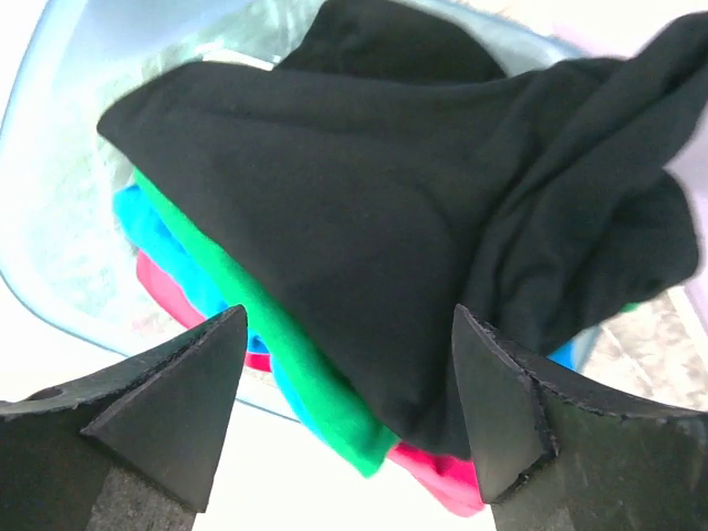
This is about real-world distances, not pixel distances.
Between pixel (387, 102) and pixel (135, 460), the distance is 18 cm.
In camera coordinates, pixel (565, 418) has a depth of 6 cm.
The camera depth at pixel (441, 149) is 20 cm.
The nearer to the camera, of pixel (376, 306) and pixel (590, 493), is pixel (590, 493).
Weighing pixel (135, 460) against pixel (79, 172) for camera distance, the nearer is pixel (135, 460).
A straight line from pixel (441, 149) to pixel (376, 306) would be 8 cm long.
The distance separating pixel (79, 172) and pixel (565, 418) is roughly 38 cm.
